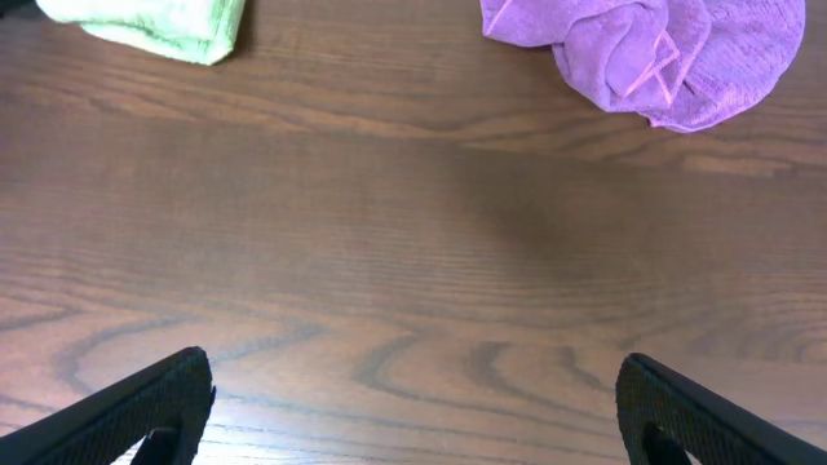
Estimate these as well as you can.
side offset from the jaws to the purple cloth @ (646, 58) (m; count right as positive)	0.223
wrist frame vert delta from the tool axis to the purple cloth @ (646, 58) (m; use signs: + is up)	0.056
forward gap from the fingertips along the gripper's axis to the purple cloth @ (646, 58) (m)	0.358
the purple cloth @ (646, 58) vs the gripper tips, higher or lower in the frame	higher
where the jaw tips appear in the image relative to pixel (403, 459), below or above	above
